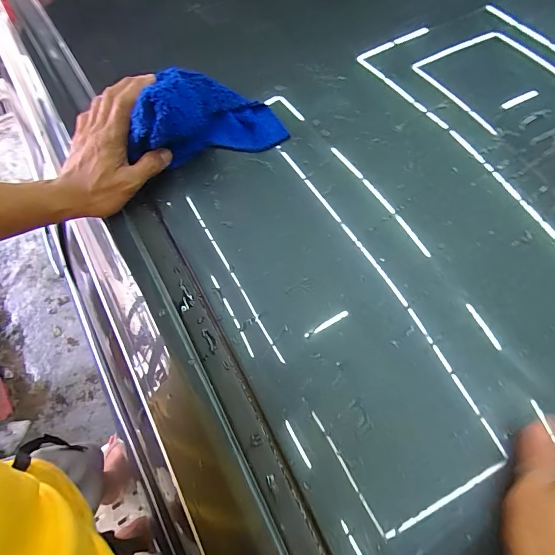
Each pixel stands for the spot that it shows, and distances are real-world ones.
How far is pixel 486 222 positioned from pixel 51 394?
204.1 cm

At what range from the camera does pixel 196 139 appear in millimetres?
419

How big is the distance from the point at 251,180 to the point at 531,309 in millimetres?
322

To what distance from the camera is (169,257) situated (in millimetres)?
399

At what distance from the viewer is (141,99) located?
371 mm

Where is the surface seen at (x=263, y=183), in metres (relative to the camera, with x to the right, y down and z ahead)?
(-0.017, -0.111, 0.419)

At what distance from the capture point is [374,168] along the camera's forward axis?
41.0 centimetres

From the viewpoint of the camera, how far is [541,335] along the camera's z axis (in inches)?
13.39

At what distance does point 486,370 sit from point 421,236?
0.470 ft

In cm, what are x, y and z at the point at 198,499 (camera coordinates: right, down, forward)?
(-9.5, 26.8, 42.9)

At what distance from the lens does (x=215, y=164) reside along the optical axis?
0.43 meters

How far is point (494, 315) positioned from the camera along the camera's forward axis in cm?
34.5

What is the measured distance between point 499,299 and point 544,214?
0.11 metres

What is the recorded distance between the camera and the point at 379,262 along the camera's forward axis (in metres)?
0.37

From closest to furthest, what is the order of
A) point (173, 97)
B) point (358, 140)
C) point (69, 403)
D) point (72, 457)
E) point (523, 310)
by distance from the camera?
point (523, 310), point (173, 97), point (358, 140), point (72, 457), point (69, 403)

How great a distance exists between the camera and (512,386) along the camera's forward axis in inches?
12.79

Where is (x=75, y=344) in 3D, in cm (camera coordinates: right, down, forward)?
(-106.8, 35.3, 188.2)

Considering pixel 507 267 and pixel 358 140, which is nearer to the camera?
pixel 507 267

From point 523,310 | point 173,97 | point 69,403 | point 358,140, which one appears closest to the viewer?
point 523,310

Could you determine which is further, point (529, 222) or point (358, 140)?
point (358, 140)

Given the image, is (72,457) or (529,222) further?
(72,457)

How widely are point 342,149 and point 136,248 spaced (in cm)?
26.6

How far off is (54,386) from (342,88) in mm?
1964
